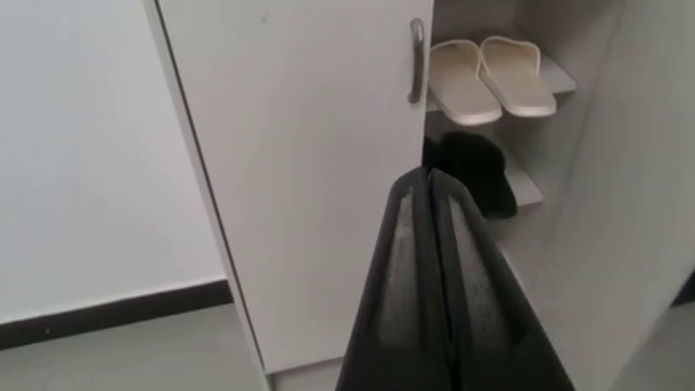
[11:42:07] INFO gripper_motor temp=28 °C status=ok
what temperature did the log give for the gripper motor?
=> the log gave 28 °C for the gripper motor.
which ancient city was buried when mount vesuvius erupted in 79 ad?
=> pompeii was buried by that eruption, along with nearby herculaneum.
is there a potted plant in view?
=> no, there's no potted plant in view.
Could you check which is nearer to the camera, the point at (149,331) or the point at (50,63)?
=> The point at (50,63).
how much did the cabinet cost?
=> can't tell from a photo.
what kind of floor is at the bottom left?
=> it's a smooth, light grey floor with a dark baseboard along the wall.
